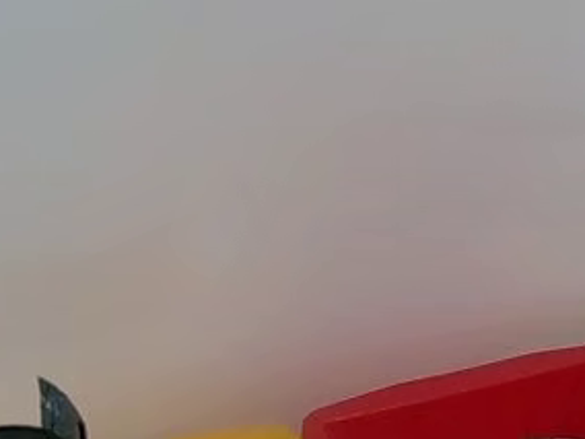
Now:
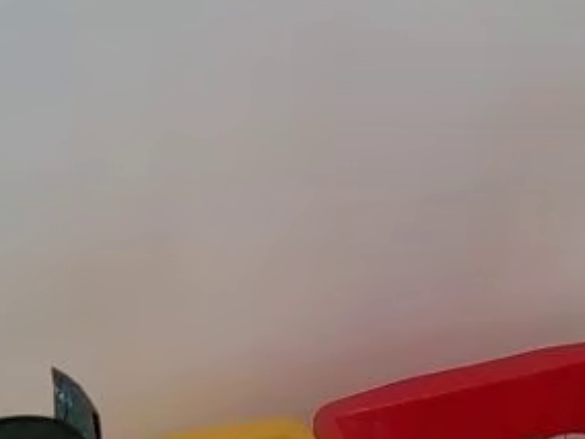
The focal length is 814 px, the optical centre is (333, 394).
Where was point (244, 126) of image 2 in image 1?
[230, 134]
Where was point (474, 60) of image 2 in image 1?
[459, 68]
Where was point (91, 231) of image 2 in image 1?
[78, 239]
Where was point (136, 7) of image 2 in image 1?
[122, 17]
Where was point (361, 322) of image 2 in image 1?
[349, 327]
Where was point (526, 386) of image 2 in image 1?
[512, 390]
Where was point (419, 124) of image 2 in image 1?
[404, 131]
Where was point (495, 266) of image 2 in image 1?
[481, 271]
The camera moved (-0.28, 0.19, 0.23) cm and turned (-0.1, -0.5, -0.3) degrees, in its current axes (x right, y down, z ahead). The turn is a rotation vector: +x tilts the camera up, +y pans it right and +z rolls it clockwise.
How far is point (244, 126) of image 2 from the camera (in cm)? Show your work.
Match in image 1: (230, 134)
Lens distortion: small
Without the rotation = (230, 134) rotated by (0.1, 0.5, 0.3) degrees = (239, 132)
Parallax in y = 132 − 126 = 6 px, too small to triangulate
Estimated depth ≈ 34.9 cm
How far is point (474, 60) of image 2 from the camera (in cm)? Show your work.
Match in image 1: (459, 68)
Lens distortion: small
Without the rotation = (459, 68) rotated by (0.1, 0.5, 0.3) degrees = (468, 67)
Parallax in y = 67 − 60 = 7 px, too small to triangulate
Estimated depth ≈ 36.5 cm
